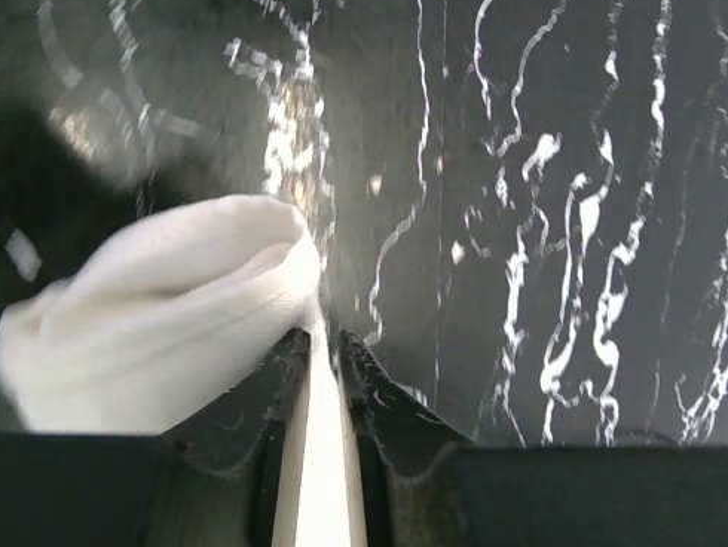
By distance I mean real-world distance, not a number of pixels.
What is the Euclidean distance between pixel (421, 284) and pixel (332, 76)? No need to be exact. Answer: 82 mm.
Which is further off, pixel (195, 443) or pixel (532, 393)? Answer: Pixel (532, 393).
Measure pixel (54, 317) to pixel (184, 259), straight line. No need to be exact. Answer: 33 mm.
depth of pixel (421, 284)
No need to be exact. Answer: 211 mm.
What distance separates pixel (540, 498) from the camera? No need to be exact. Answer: 34 mm.
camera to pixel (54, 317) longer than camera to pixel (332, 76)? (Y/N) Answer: N.
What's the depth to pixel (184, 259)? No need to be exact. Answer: 143 mm.
